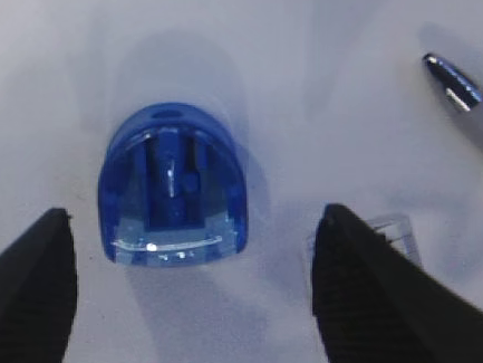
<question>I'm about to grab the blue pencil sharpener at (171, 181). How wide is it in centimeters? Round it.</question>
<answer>About 3 centimetres, judging by the image.</answer>
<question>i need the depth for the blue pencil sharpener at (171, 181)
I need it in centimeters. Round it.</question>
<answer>Depth: 13 centimetres.</answer>
